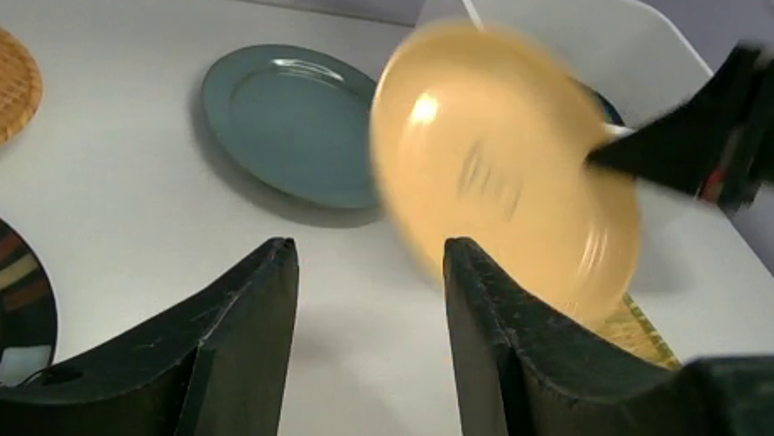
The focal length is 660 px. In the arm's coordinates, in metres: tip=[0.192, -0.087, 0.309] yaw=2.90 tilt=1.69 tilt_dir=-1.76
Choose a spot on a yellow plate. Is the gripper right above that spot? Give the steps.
Yellow plate: at (504, 174)
Where the gripper would land: below the picture
Gap right in the picture: about 0.136 m
Gap up in the picture: about 0.200 m
Picture right, in the arm's axes = (cos(yaw), sin(yaw)) = (cos(2.90), sin(2.90)) = (-0.971, 0.239)
Picture up, in the arm's axes = (-sin(yaw), cos(yaw)) = (-0.239, -0.971)
Move = gap right * picture right + gap up * picture up = 0.136 * (-0.971, 0.239) + 0.200 * (-0.239, -0.971) = (-0.180, -0.162) m
Goal = tip + move = (0.192, -0.087) + (-0.180, -0.162) = (0.012, -0.249) m
Distance to move = sqrt((-0.180)^2 + (-0.162)^2) = 0.242 m
Lined up (within 0.02 m)? 0.242 >= 0.02, so no
